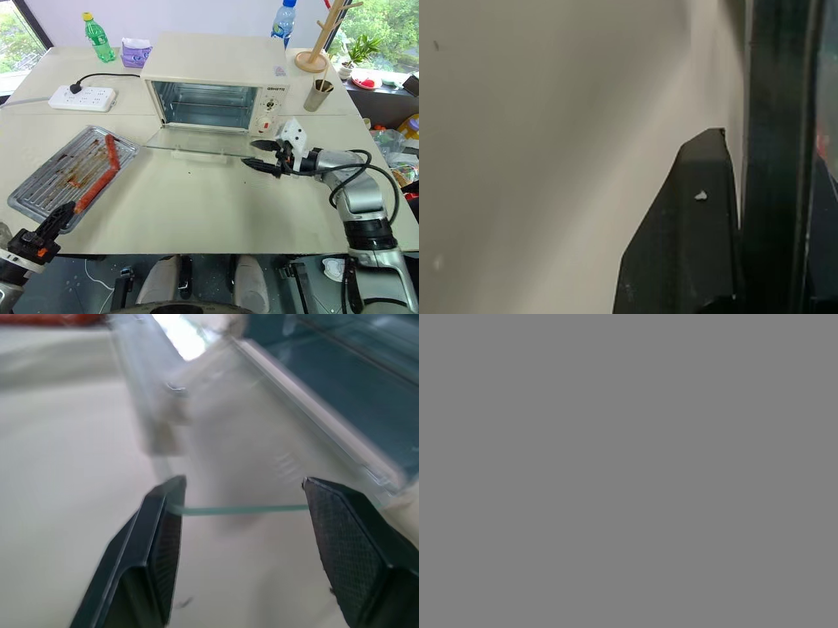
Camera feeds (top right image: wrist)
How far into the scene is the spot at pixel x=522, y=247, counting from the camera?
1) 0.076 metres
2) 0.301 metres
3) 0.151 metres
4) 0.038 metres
3
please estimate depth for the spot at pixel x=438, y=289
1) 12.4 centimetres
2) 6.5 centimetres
1
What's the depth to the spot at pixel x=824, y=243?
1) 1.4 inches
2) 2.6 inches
2
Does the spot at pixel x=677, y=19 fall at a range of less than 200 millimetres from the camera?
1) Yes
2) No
2
